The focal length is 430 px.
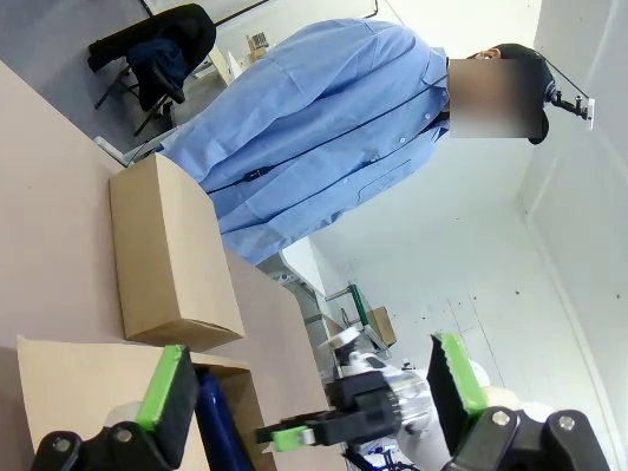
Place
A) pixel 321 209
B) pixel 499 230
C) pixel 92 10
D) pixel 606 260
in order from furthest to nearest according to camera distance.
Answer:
pixel 499 230, pixel 606 260, pixel 92 10, pixel 321 209

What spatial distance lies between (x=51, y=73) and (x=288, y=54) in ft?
4.547

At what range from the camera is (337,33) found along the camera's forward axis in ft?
2.614

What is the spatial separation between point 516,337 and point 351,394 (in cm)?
362.1

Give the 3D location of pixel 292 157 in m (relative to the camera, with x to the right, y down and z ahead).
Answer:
(-0.046, -0.163, 0.889)

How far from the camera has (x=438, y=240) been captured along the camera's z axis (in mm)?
4174

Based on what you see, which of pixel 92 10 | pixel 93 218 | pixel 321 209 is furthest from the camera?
pixel 92 10

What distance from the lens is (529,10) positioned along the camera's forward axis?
2.733 metres

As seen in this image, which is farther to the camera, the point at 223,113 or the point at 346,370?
the point at 223,113

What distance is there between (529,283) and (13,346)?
416.1 cm

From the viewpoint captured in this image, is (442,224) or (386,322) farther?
(442,224)

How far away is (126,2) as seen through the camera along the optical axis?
2535 mm

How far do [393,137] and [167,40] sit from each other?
152.8 cm

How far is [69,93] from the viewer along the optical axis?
165.0 centimetres

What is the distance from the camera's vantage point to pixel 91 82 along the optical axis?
1.859 m

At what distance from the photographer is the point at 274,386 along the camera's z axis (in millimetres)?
874

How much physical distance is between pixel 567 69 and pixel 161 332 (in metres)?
3.316

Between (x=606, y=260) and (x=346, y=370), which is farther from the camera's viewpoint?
(x=606, y=260)

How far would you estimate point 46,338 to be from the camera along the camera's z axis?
35.2 cm

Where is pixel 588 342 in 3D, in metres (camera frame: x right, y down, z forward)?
(2.513, 0.984, 3.278)

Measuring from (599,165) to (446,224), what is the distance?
1.796 meters

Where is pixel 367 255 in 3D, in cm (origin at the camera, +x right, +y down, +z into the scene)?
(54.3, 20.3, 430.8)

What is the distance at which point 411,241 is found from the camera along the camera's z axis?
4242mm
